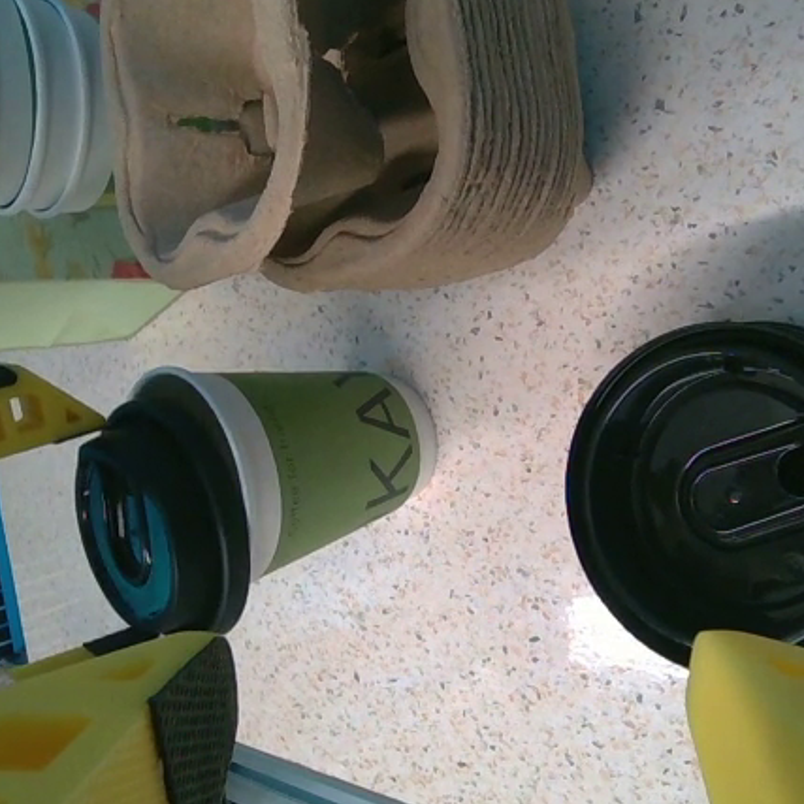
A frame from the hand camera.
Query: A robot computes the horizontal offset from the black lid at (160, 518) to the green paper cup at (321, 473) in image pixels, with x increasing rightward. Is that offset negative or positive?
Result: Positive.
Query: Which direction, left or right, in the camera's frame, would you tell someone to slide the gripper so it sits level with the green paper cup at (321, 473) side to side?
Result: Left.
Query: Would cropping away the right half of the photo leave the black lid at (160, 518) in it?
Result: Yes.
